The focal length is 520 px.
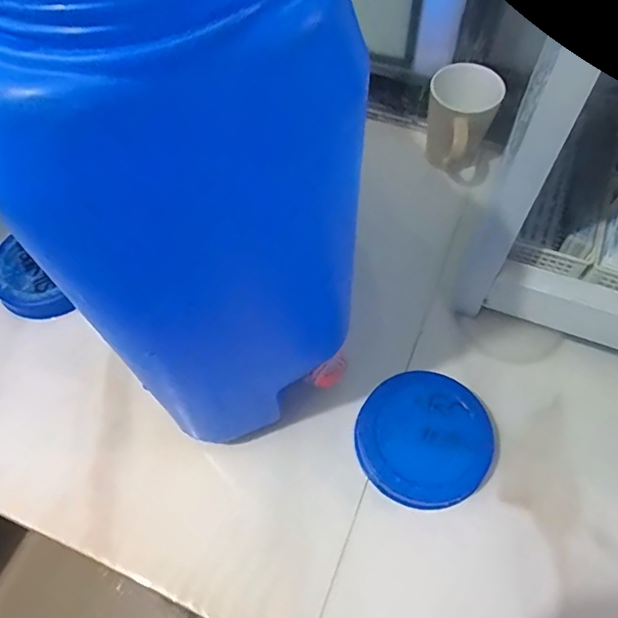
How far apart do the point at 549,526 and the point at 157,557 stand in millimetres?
342

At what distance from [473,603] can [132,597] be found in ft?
3.47

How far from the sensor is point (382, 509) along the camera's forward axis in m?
0.46

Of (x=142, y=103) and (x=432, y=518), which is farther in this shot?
(x=432, y=518)

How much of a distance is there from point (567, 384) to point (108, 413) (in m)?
0.46

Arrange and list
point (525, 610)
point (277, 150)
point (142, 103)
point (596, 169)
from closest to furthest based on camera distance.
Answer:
point (142, 103)
point (277, 150)
point (525, 610)
point (596, 169)

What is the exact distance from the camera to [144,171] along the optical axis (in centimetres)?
21.6

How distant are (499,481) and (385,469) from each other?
0.11 metres

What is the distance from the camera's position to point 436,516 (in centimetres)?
45.5

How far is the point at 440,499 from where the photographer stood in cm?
44.3

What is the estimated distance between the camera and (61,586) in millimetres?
1210

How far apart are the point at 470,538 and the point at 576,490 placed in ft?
0.35

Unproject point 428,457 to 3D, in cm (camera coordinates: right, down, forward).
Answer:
(10.6, 13.1, 45.6)

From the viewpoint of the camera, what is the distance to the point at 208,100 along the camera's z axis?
0.19m

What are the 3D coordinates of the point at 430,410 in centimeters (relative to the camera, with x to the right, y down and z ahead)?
(11.2, 9.4, 47.7)

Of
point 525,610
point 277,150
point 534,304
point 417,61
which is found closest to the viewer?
point 277,150

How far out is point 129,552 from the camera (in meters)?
0.46

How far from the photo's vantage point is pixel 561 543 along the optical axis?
1.427 ft

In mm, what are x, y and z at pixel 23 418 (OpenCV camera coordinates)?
(-286, 110, 518)

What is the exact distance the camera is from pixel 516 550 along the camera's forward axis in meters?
0.44

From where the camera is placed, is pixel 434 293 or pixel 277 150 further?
pixel 434 293

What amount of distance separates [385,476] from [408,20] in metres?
0.51

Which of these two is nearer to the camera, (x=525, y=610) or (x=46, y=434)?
(x=525, y=610)
